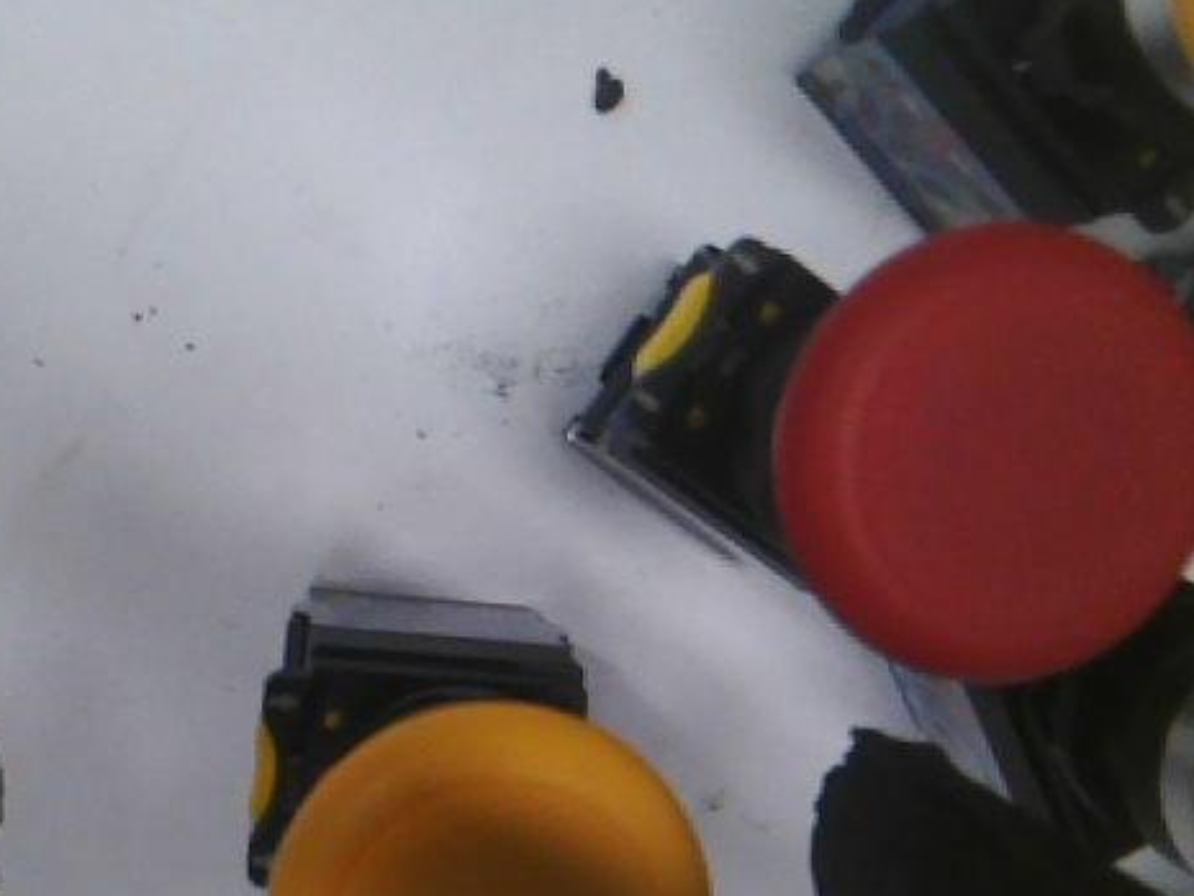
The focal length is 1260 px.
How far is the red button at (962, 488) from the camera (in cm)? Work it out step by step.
Physical size ~ 3.7 cm
Edges: (837, 614), (1162, 289)
Apparent size = sqrt((1162 - 837)**2 + (614 - 289)**2) = 460 px
Distance from the camera = focal length * physical size / apparent size = 1260 * 3.7 / 460 = 10.1 cm
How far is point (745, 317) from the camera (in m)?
0.14
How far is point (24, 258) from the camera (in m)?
0.17
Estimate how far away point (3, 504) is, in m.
0.17
